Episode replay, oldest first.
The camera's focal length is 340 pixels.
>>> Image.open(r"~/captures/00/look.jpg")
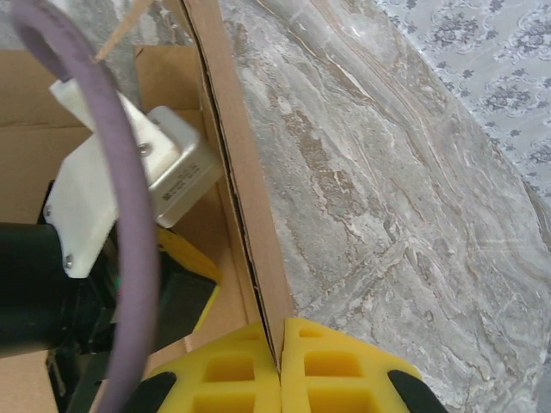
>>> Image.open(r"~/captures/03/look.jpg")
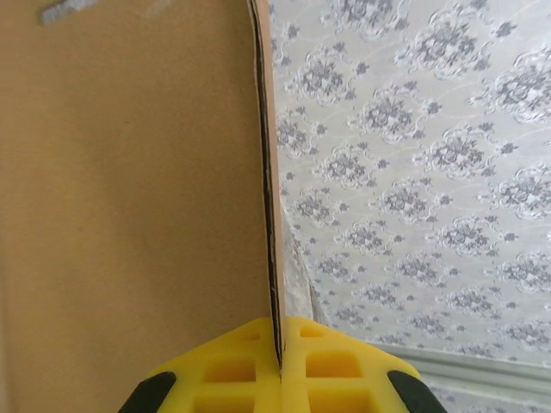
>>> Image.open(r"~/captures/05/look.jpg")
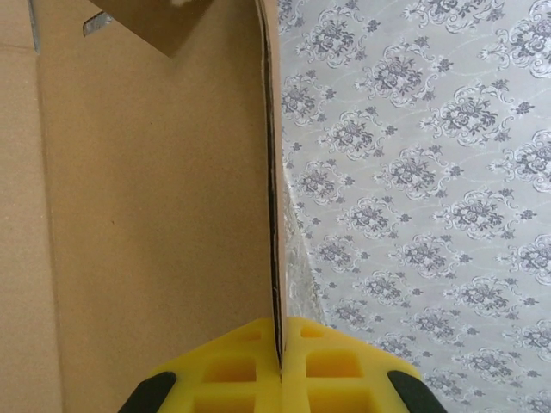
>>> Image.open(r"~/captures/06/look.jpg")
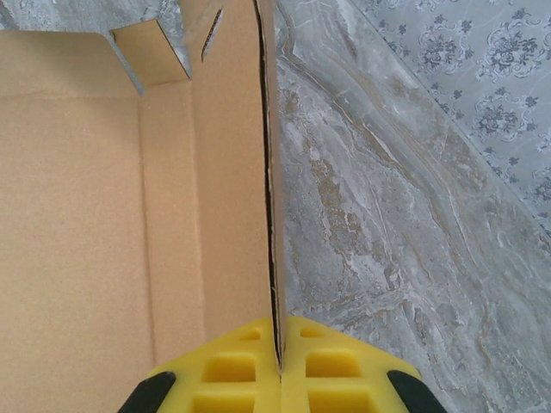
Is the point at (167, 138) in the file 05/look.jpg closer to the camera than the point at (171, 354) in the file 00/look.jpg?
Yep

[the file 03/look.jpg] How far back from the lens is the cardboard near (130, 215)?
149 mm

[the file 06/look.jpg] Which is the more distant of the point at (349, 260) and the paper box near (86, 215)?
The point at (349, 260)

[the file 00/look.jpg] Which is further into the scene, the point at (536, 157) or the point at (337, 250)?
The point at (536, 157)

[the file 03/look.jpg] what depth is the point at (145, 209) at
145 mm

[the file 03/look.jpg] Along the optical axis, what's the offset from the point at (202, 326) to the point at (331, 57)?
230 mm

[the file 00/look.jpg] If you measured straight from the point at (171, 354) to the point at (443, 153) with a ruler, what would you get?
367 mm

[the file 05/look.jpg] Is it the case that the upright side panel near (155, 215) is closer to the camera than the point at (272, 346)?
Nope

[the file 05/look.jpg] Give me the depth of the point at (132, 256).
161 mm

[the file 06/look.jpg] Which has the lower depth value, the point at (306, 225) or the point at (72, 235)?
The point at (72, 235)

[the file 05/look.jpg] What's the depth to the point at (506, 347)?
442 mm

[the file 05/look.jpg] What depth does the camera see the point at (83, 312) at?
192 mm

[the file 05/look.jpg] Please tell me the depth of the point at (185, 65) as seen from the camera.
130 mm

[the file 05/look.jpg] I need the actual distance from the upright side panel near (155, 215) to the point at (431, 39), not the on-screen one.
338 mm

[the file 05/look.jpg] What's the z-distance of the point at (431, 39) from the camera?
343 mm

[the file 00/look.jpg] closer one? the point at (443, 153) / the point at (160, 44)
The point at (160, 44)

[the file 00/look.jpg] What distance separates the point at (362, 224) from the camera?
333 mm

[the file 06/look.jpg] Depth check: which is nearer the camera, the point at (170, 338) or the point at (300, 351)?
The point at (300, 351)

